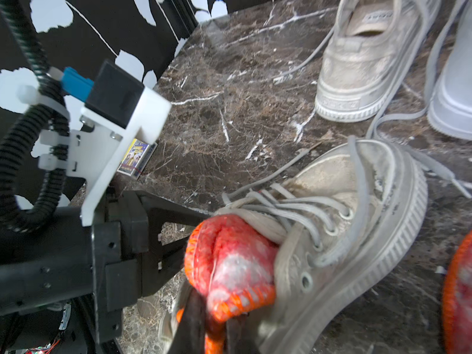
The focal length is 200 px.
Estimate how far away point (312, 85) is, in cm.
31.0
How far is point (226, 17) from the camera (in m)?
0.574
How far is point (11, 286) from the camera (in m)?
0.103
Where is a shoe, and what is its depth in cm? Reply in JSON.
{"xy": [367, 53], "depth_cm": 20.0}
